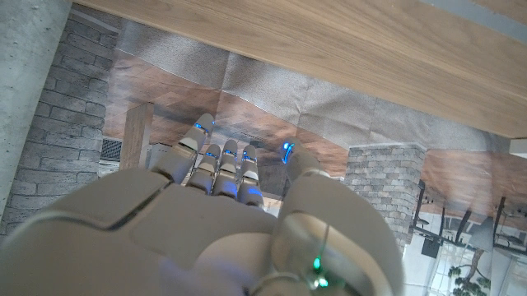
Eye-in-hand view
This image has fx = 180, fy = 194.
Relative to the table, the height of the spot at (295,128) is 124 mm.
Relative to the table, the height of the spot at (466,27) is 0 mm.
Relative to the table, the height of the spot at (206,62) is 34 mm.
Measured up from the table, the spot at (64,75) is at 145 mm.
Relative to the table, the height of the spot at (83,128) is 235 mm.
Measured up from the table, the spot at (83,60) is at 109 mm.
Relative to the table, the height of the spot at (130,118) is 194 mm.
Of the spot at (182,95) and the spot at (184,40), the spot at (182,95) is higher.
